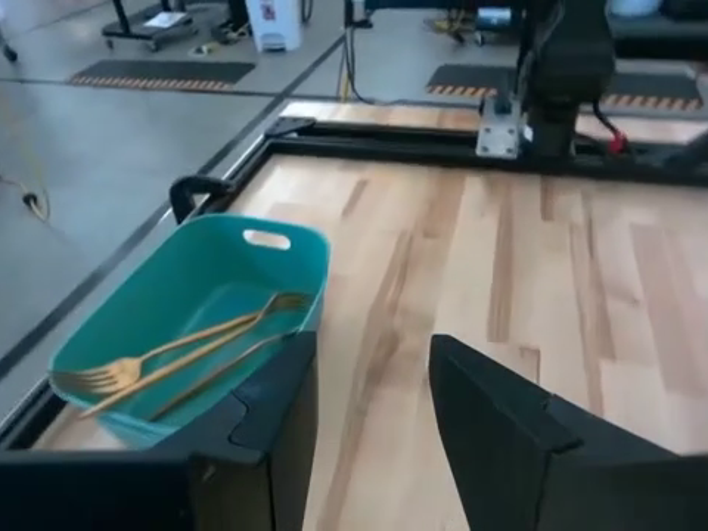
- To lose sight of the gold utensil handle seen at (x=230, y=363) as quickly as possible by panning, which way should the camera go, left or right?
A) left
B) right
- B
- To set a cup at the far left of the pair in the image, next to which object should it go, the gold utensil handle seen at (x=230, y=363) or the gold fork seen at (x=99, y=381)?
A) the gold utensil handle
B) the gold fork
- B
